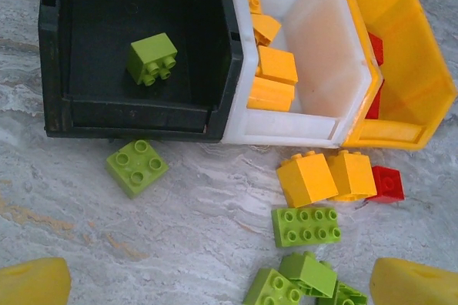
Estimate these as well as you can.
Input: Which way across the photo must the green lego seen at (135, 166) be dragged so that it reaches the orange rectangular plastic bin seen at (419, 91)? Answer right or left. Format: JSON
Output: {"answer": "right"}
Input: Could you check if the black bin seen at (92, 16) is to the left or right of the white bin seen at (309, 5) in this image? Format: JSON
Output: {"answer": "left"}
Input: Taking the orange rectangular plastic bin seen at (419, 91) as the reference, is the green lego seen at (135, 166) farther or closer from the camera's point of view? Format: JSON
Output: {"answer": "closer"}
